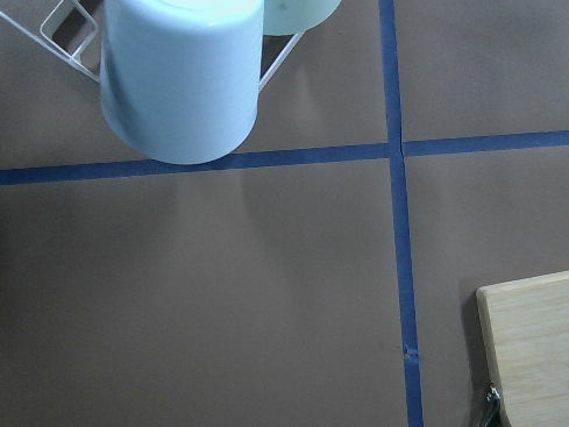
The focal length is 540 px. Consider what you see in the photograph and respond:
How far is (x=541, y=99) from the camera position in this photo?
1.143ft

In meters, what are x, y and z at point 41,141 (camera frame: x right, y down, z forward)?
(-0.156, -0.046, 0.355)

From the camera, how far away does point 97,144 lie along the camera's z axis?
0.35 meters

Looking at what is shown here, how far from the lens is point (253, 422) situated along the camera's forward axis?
1.150ft

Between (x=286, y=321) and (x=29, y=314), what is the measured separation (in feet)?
0.54

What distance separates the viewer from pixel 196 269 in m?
0.35

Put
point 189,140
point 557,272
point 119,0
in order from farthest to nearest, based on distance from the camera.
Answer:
point 557,272
point 189,140
point 119,0

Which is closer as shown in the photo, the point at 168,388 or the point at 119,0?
the point at 119,0

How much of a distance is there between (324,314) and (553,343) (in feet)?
0.48

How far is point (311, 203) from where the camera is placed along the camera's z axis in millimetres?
351

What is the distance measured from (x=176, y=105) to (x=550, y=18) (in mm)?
266

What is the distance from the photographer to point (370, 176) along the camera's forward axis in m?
0.35

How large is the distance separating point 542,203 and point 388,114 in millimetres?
117

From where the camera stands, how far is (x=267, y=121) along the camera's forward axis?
1.156 ft

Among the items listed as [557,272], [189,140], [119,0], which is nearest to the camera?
[119,0]

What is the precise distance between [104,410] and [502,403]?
25.4 cm

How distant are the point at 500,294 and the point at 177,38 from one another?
251mm

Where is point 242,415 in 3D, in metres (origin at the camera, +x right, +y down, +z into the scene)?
(-0.027, 0.131, 0.351)

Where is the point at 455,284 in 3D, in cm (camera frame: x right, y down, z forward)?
(11.2, 4.6, 34.8)

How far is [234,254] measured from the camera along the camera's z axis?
0.35 m

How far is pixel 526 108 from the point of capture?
1.143 ft

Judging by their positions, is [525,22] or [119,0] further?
[525,22]

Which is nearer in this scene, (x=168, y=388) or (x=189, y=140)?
(x=189, y=140)
